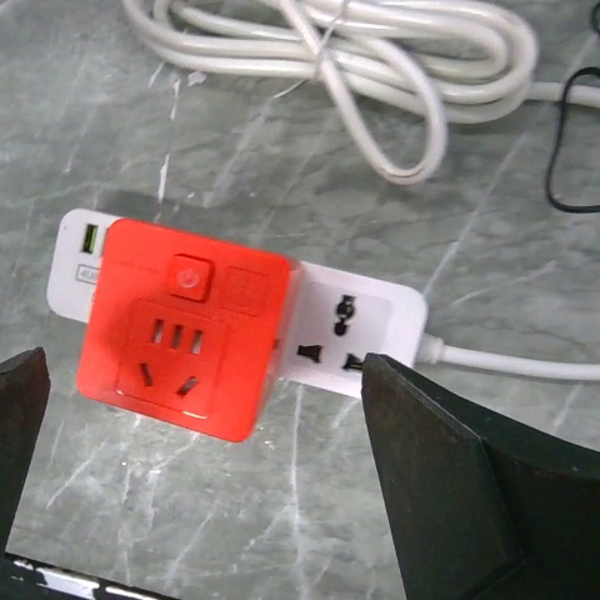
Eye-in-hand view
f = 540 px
Distance from the fingertips to the plug seen at <191, 303>: 2.4cm.
With the gripper as reference, the white power strip seen at <358, 315> sits to the right.
To be level with the white power strip seen at <358, 315>, the gripper must still advance 5.2cm.
